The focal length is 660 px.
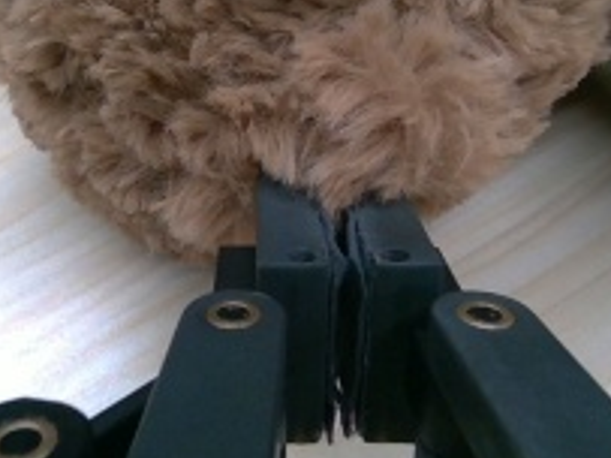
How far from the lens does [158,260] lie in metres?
0.173

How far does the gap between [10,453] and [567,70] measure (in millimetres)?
88

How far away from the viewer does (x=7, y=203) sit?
182mm

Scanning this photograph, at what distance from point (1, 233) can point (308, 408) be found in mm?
129

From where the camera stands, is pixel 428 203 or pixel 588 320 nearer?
pixel 428 203

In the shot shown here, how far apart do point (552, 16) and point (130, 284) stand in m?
0.119

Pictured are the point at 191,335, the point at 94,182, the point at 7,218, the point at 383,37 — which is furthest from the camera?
the point at 7,218

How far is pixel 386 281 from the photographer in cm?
7.7

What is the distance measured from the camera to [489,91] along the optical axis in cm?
9.1

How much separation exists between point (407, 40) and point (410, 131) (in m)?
0.012

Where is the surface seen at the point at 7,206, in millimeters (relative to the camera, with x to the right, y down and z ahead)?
(-85, -6, 182)

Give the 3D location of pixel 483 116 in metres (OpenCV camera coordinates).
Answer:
(0.025, -0.016, 0.092)

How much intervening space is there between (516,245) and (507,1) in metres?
0.101

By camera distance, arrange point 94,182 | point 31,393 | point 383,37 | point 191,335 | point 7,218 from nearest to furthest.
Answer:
point 191,335 → point 383,37 → point 94,182 → point 31,393 → point 7,218

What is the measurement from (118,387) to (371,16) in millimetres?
107

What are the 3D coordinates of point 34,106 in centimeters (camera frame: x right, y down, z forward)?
(-4.5, -2.0, 10.5)

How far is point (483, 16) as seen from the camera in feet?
0.295

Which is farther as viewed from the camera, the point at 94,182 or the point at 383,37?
the point at 94,182

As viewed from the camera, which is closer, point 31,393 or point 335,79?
point 335,79

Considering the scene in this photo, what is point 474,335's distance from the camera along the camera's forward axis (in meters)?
0.068

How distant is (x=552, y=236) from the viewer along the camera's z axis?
18.2 cm

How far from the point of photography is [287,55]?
8.8cm

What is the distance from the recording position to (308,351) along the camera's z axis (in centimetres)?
7.9
